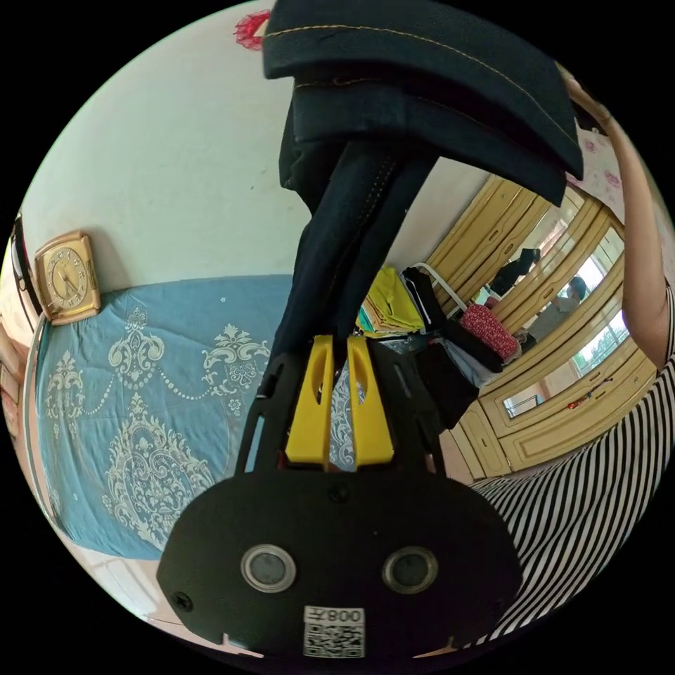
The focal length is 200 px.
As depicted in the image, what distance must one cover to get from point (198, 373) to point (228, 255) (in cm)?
41.7

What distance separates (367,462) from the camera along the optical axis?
0.061 metres

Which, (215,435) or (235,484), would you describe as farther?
(215,435)

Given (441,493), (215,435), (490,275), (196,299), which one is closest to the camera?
(441,493)

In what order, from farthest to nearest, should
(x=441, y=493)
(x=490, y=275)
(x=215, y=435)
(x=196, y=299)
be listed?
(x=490, y=275) > (x=196, y=299) > (x=215, y=435) > (x=441, y=493)

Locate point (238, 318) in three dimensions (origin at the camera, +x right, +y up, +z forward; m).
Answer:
(-0.329, 0.077, 0.583)

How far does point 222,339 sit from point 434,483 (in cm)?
61.2

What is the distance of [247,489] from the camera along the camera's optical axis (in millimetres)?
46

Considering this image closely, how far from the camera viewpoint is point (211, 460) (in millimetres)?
355

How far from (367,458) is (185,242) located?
0.745 metres

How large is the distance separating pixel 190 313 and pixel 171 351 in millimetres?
142

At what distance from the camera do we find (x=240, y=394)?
18.38 inches

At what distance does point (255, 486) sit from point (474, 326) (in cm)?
93.5

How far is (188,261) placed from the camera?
52.7cm

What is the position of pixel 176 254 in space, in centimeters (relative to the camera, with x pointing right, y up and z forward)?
(-54.7, 29.4, 48.4)

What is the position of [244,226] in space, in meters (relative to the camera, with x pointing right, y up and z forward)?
(-0.310, 0.375, 0.530)

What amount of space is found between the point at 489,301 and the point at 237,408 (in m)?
1.284

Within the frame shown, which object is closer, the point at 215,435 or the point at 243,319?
the point at 215,435

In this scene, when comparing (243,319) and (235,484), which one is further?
(243,319)

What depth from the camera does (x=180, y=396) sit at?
15.58 inches

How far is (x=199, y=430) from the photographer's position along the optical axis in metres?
0.378

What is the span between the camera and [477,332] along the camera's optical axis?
0.738 metres

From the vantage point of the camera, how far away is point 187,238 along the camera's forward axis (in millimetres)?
460
